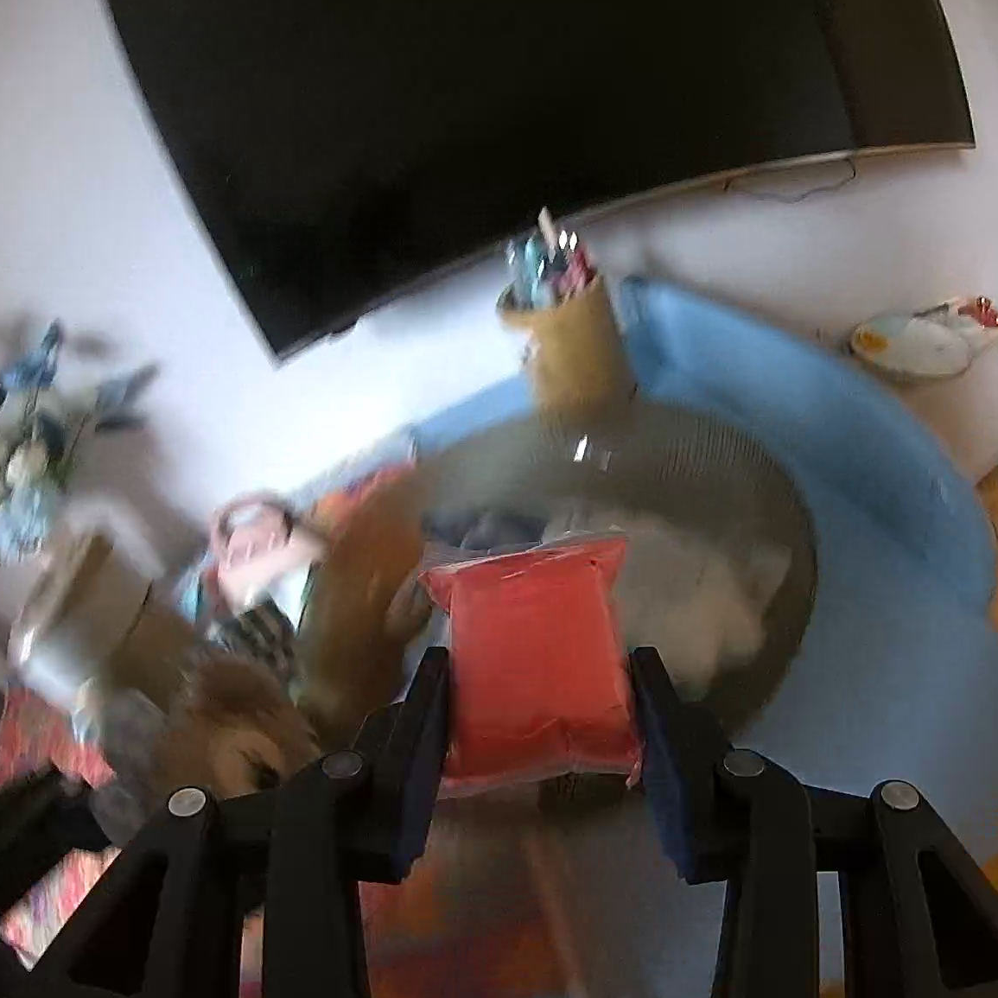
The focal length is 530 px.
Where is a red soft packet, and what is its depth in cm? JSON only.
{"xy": [540, 683], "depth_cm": 10.6}
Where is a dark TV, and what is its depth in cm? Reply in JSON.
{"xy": [372, 98], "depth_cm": 30.6}
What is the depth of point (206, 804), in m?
0.062
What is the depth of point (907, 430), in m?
0.249
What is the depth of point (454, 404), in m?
0.597
